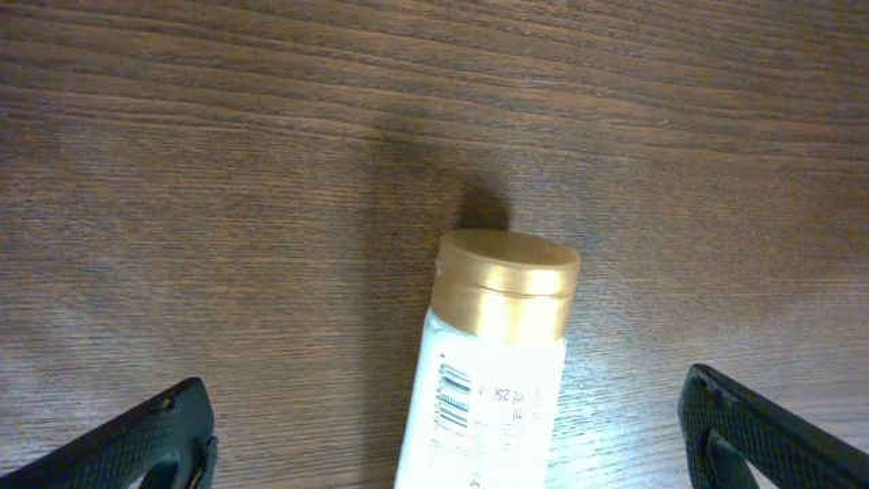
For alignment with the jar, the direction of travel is right.
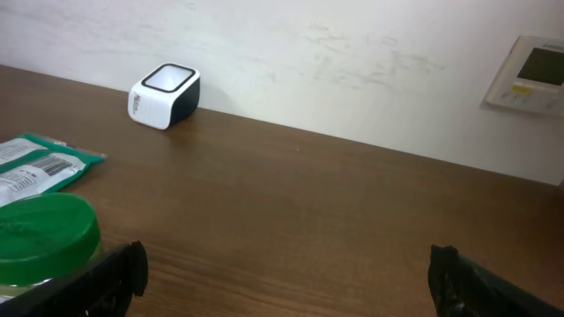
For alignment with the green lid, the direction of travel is left.
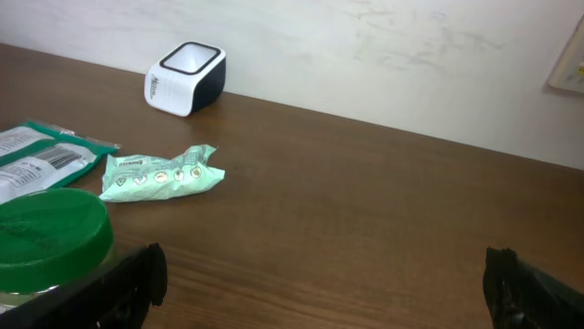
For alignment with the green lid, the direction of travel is left.
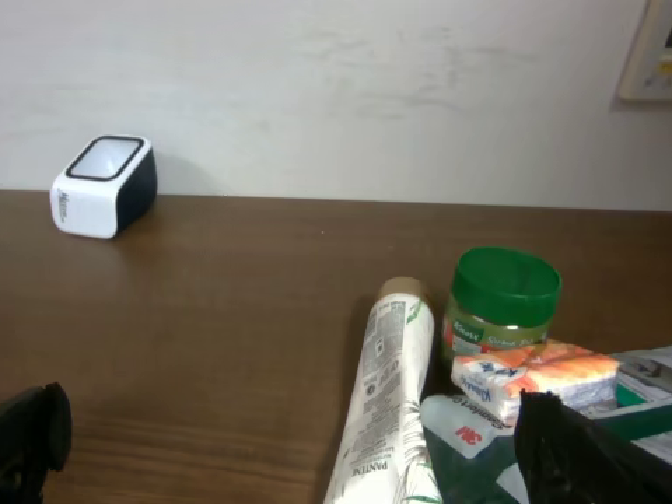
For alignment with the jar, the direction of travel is right.
